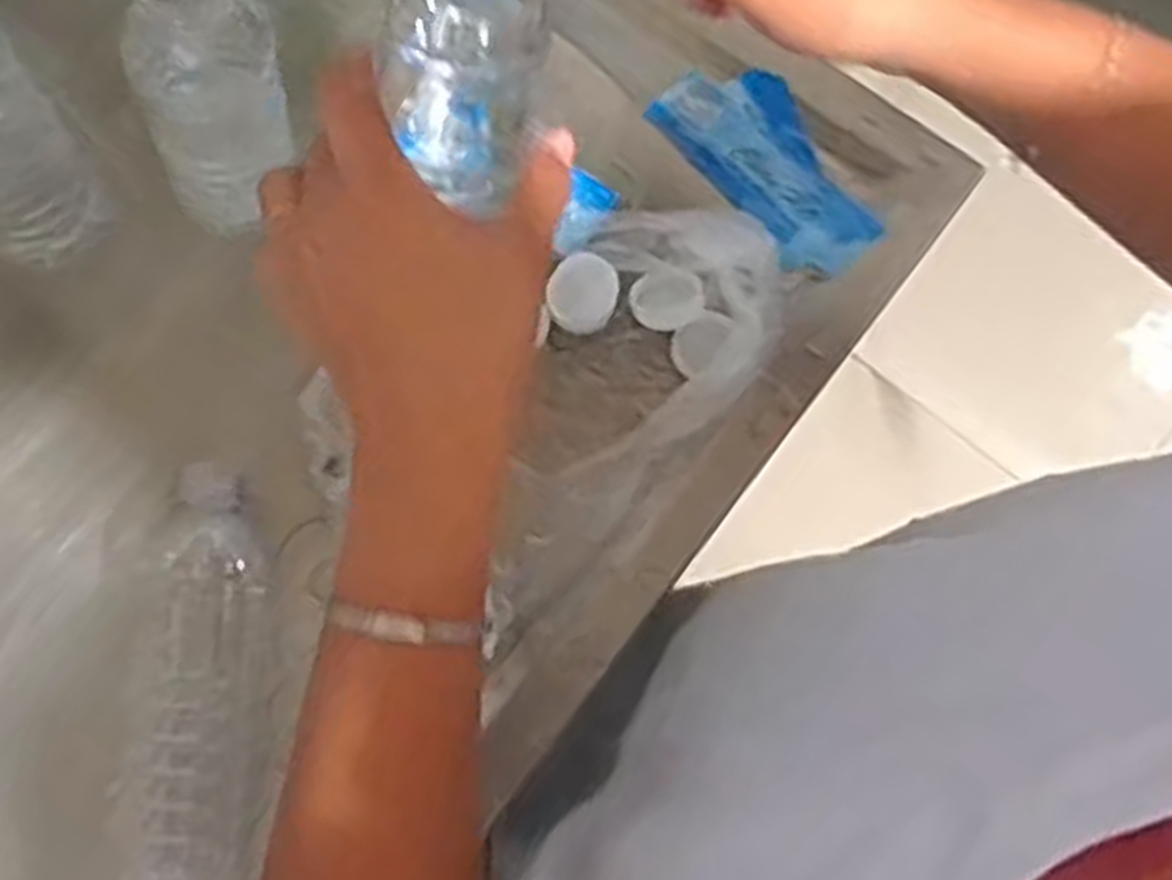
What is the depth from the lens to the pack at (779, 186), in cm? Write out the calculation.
Edge pixels: (689, 75), (859, 257)
Physical span parallel to the image plane: about 11.8 cm
Apparent span = sqrt((859 - 689)^2 + (257 - 75)^2) = 249 px
Focal length: about 1190 px
Depth = focal length * physical span / apparent span = 1190 * 11.8 / 249 = 56.4 cm
